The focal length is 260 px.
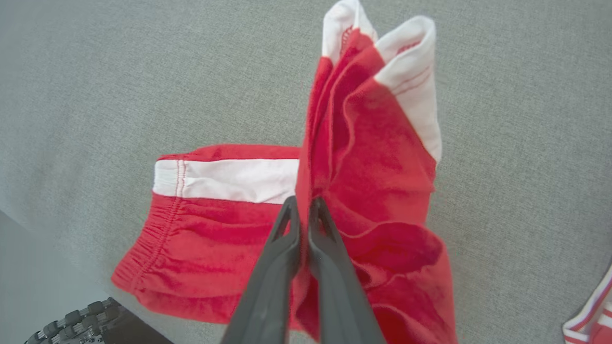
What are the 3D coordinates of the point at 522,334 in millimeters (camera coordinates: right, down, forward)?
(145, 109, 158)

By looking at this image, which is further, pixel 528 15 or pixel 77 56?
pixel 77 56

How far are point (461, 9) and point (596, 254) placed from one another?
223 mm

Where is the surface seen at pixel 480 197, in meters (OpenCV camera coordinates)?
(0.125, 0.018, 0.177)

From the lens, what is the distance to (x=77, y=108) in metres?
0.266

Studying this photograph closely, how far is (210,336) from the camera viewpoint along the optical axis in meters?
0.204

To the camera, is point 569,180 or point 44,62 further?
point 44,62

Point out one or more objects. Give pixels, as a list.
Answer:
- garment (376, 161)

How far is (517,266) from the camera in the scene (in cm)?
16.5

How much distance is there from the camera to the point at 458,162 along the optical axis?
0.606 ft

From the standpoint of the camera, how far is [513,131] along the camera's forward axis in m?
0.185

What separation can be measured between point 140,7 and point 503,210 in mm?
404

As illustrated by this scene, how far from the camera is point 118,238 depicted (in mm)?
231

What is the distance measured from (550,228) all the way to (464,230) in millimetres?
60

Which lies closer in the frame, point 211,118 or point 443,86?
point 443,86

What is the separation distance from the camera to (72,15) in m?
0.310

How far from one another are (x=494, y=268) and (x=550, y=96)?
5.65 inches

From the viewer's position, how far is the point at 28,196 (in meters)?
0.268
